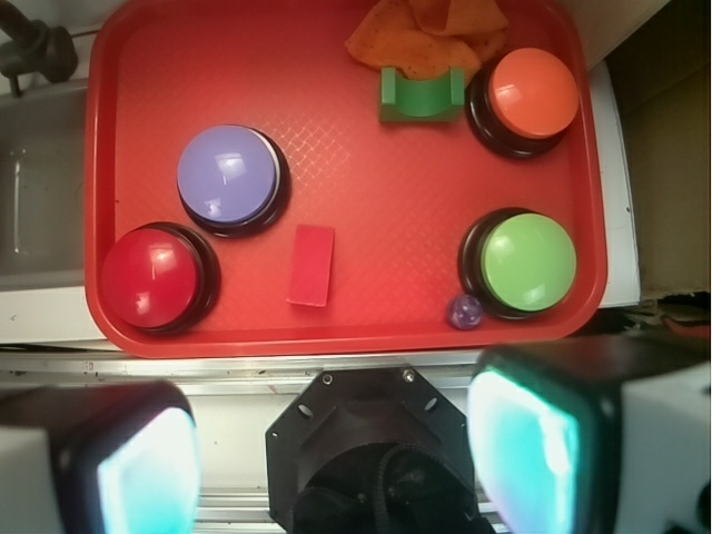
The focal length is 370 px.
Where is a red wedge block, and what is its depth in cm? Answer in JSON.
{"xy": [310, 264], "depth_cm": 27.4}
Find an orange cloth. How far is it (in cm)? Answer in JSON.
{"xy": [428, 38], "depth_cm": 27.6}
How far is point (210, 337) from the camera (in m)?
0.28
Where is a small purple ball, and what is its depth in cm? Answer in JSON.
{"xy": [466, 312], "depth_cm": 27.5}
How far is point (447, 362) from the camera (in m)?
0.28
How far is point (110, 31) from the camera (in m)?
0.28
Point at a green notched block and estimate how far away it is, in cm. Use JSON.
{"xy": [422, 95], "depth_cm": 28.1}
